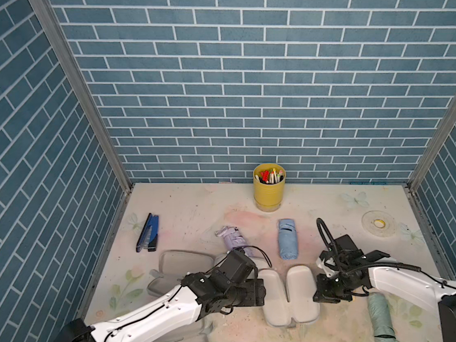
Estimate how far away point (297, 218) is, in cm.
113.5
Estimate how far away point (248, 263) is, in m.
0.649
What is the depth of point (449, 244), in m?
1.058
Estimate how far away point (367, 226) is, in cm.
110.5
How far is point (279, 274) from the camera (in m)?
0.932
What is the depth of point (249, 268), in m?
0.655
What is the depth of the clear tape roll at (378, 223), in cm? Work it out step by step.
Edges: (362, 223), (395, 223)
Real span ≈ 11.9 cm
Span in the image = 395 - 362 = 33 px
Focal length ≈ 300 px
Depth = focal length * real span / span in the image = 300 * 11.9 / 33 = 108.2 cm
